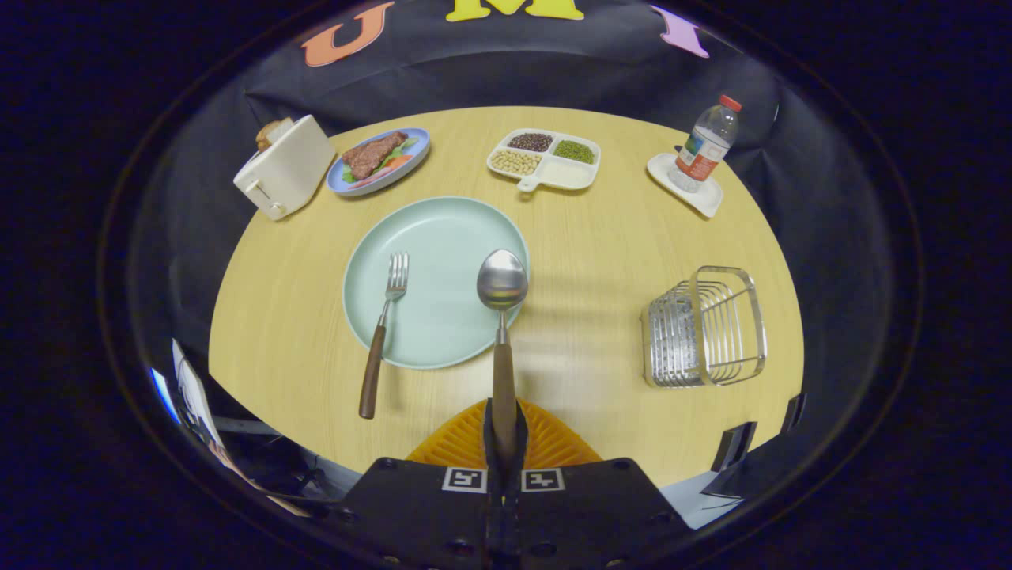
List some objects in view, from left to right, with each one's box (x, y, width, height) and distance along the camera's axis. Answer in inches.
1. blue oval plate: [327, 127, 103, 69]; 14.6 in
2. light green plate: [342, 197, 189, 172]; 9.8 in
3. steak: [342, 131, 65, 49]; 13.1 in
4. fork with brown handle: [359, 252, 51, 167]; 10.7 in
5. white divided tray: [486, 128, 115, 64]; 12.9 in

